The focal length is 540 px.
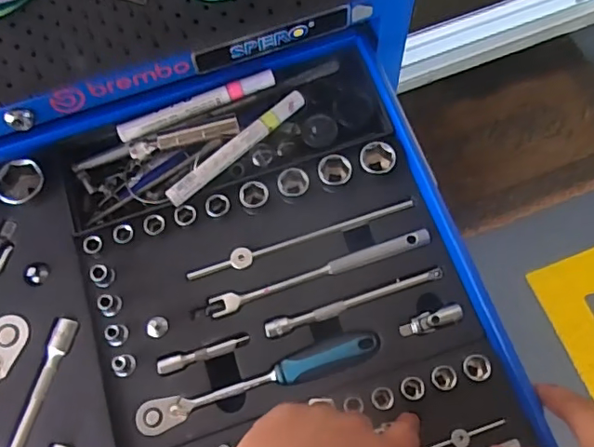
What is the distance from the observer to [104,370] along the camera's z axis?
1.338ft

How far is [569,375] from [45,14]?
4.038ft

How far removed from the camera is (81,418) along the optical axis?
396mm

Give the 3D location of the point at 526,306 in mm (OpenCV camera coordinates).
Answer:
(554, 202, 1284)

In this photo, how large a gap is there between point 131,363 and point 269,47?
10.80 inches

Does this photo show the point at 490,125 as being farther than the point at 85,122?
Yes

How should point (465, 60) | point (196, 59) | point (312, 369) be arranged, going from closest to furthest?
point (312, 369) → point (196, 59) → point (465, 60)

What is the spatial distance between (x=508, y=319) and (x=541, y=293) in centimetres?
9.9

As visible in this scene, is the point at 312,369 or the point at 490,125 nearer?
the point at 312,369

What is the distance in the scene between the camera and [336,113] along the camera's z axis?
18.95 inches

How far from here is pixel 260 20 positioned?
1.421ft

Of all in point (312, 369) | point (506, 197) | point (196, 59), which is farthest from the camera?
point (506, 197)

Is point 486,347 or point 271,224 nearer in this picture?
point 486,347

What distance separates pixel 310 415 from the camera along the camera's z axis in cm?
31.9

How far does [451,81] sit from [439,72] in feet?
0.146

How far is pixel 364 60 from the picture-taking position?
0.490 meters

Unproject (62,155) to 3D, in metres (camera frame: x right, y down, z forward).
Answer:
(-0.200, -0.057, 0.472)

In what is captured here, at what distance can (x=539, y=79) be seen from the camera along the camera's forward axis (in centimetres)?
148.5

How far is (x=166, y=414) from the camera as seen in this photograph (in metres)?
0.395

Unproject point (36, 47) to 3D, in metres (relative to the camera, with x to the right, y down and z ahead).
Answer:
(-0.196, -0.130, 0.424)

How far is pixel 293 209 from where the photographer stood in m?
0.456

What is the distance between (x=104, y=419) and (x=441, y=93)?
134.9 cm

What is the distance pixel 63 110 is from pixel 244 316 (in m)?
0.216
